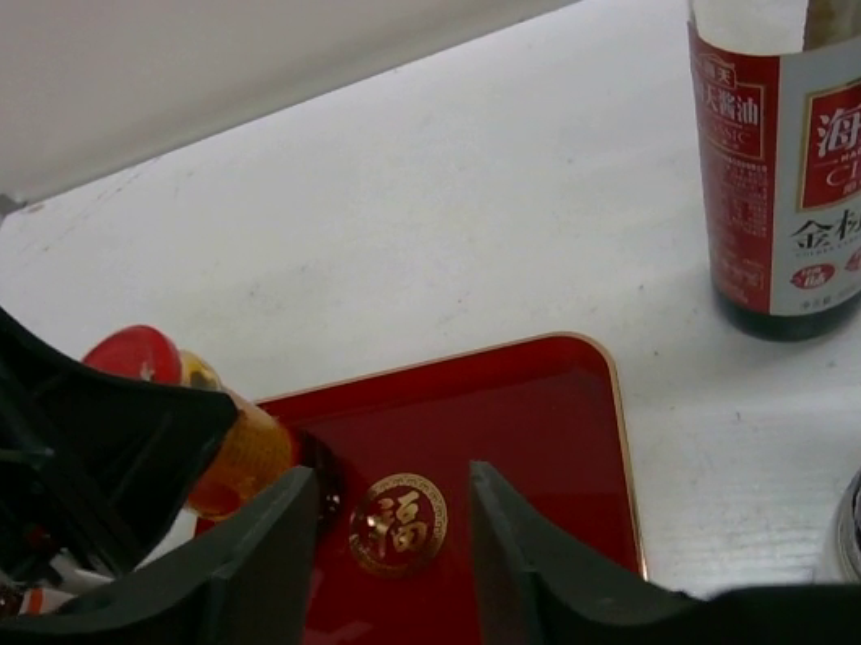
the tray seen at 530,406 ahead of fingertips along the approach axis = 12 centimetres
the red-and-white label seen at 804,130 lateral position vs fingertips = right: 12 centimetres
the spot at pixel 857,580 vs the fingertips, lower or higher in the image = lower
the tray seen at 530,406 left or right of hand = right
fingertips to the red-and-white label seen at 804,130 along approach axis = 10 centimetres
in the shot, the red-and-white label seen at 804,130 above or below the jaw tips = above
